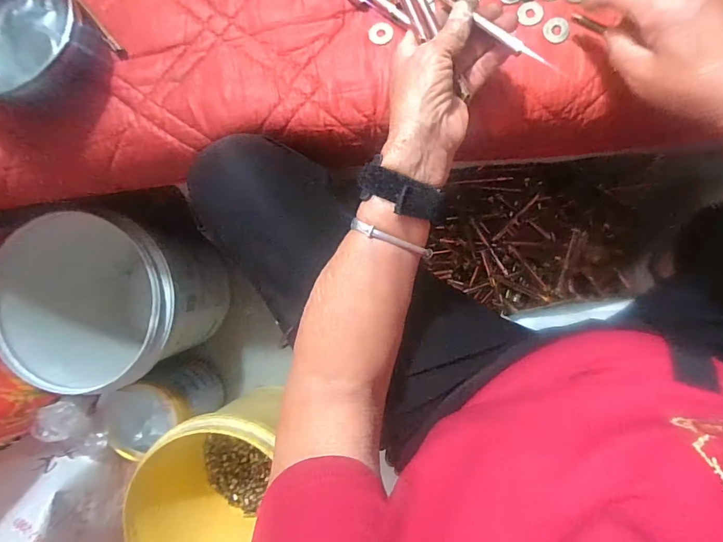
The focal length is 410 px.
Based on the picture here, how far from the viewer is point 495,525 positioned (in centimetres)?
22.0

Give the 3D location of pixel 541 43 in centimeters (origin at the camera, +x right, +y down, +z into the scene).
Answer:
(15.8, -20.0, 35.5)

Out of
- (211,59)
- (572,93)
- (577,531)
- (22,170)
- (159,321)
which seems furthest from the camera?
(159,321)

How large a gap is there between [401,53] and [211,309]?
63.1cm

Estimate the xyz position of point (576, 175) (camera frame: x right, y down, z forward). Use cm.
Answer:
(39.1, -17.4, 73.3)

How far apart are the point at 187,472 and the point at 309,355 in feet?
1.96

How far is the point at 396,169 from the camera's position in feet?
0.98

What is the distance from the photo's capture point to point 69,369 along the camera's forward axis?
0.77 metres

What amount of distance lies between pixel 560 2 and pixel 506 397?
0.34 metres

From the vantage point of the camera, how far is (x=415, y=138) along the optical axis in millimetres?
293

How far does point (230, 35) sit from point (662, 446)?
0.47m

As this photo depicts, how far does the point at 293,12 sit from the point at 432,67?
17.7 centimetres

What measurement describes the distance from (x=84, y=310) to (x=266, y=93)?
63.1cm

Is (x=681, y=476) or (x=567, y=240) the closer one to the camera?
(x=681, y=476)

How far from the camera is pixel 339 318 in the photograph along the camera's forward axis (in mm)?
311

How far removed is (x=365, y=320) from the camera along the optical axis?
31.1 cm

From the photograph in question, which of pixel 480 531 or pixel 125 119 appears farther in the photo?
pixel 125 119

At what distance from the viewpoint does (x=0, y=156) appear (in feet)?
1.42

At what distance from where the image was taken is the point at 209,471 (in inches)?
33.20

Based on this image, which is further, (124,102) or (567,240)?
(567,240)

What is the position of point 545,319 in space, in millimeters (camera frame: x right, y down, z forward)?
(217, 57, 475)

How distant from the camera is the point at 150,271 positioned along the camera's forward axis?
0.60m

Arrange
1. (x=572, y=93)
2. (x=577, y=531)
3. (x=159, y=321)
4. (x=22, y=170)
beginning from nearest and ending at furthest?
1. (x=577, y=531)
2. (x=572, y=93)
3. (x=22, y=170)
4. (x=159, y=321)
